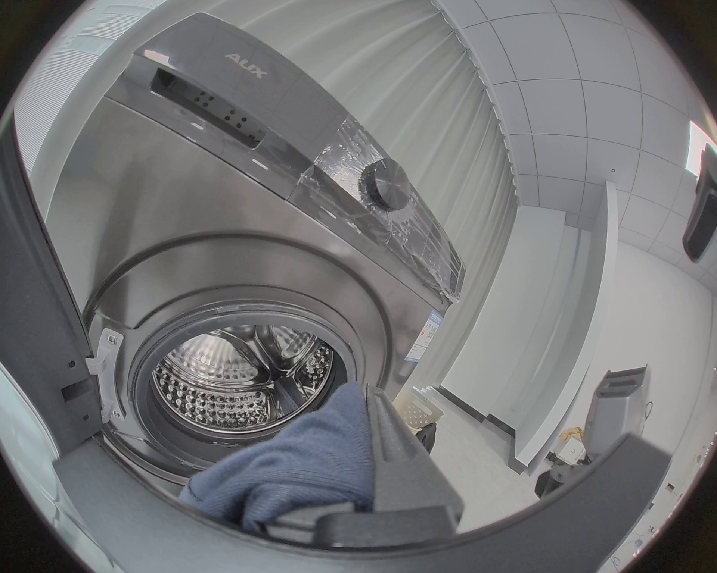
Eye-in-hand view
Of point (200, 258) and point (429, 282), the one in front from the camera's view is point (200, 258).
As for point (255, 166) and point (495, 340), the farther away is point (495, 340).
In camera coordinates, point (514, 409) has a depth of 1.58 meters.
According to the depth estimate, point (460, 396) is 1.97 meters from the camera.
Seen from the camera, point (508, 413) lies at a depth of 1.61 meters.
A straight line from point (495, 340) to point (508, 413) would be 0.90 meters long.
